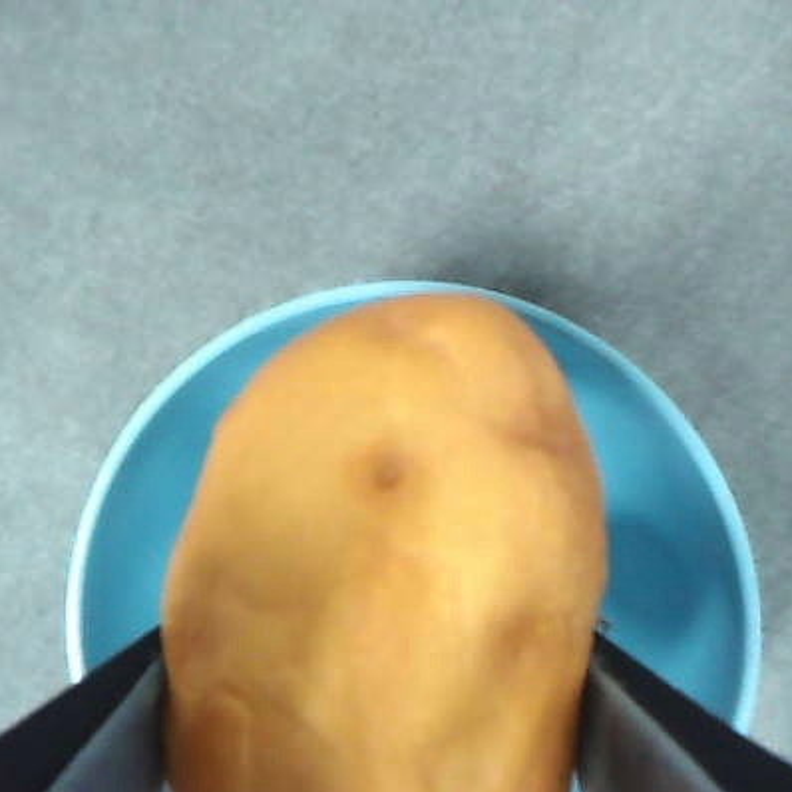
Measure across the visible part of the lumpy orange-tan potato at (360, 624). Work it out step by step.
True span ~ 5.1 cm
Endpoints: (164, 624), (594, 624)
Apparent span = 594 - 164 = 430 px
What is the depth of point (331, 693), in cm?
9.0
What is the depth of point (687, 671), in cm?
17.0
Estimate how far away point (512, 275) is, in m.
0.209
